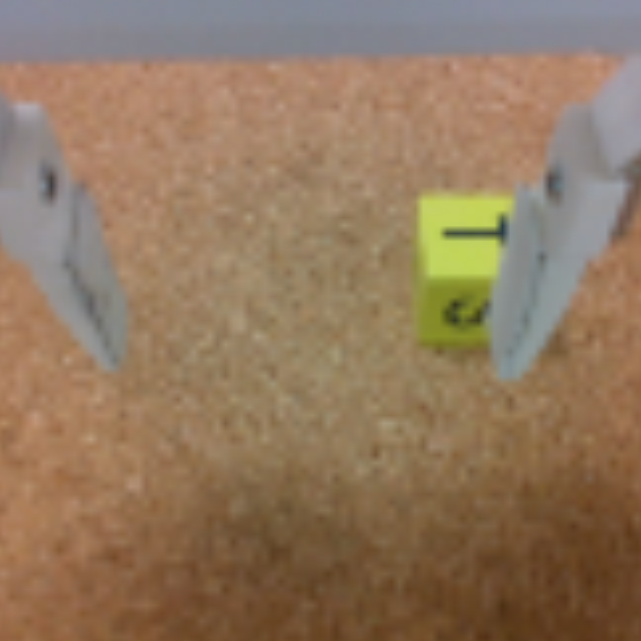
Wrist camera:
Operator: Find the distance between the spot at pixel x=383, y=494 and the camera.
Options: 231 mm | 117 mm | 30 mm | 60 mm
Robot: 231 mm
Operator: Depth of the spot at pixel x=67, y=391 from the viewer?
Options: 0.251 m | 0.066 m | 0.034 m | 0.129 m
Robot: 0.251 m
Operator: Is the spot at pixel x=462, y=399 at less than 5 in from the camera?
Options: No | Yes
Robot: No
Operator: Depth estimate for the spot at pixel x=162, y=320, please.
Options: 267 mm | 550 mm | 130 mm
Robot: 267 mm
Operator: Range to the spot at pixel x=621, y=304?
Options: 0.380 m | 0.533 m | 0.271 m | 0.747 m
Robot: 0.271 m
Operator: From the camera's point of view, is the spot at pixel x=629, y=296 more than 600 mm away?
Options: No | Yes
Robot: No
